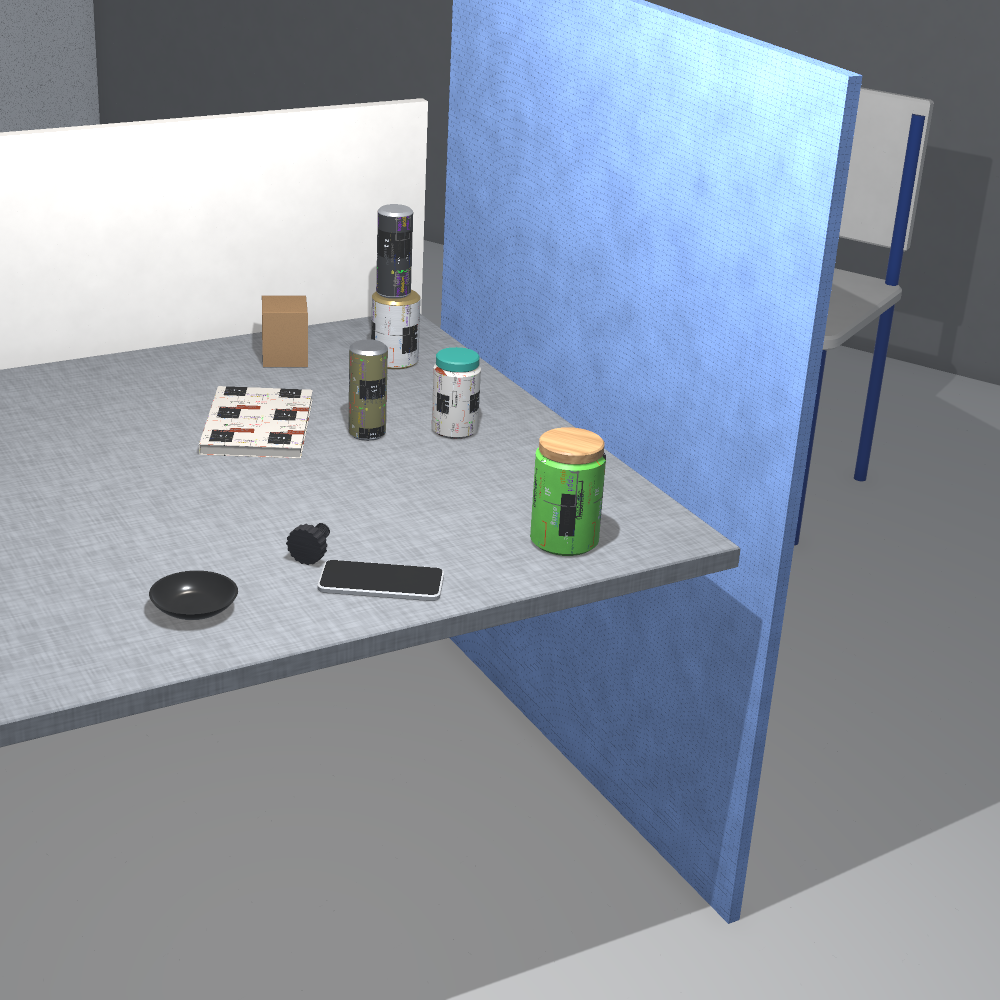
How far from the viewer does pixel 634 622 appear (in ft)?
8.315

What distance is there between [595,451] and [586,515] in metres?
0.083

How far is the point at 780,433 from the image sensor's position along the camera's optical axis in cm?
214.0

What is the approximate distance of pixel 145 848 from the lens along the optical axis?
2.542 meters

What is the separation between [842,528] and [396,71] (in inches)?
86.10

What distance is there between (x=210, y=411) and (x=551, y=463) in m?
0.590

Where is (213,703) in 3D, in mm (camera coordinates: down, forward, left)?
(345, 2893, 486)

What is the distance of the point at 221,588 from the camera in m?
1.975

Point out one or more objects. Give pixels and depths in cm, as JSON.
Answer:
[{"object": "bolt", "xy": [308, 543], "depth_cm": 204.4}]

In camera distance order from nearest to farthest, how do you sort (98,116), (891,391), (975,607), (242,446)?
(242,446) → (975,607) → (891,391) → (98,116)

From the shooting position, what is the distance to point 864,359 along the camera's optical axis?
176.14 inches

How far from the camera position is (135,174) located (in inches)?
99.21

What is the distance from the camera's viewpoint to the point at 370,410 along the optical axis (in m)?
2.361

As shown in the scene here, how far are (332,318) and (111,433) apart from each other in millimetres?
539

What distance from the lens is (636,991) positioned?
232.4 centimetres

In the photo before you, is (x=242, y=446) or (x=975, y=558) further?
(x=975, y=558)

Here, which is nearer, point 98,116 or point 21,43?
point 21,43

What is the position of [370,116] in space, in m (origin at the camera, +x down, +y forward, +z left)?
(-0.600, 2.669, 0.203)
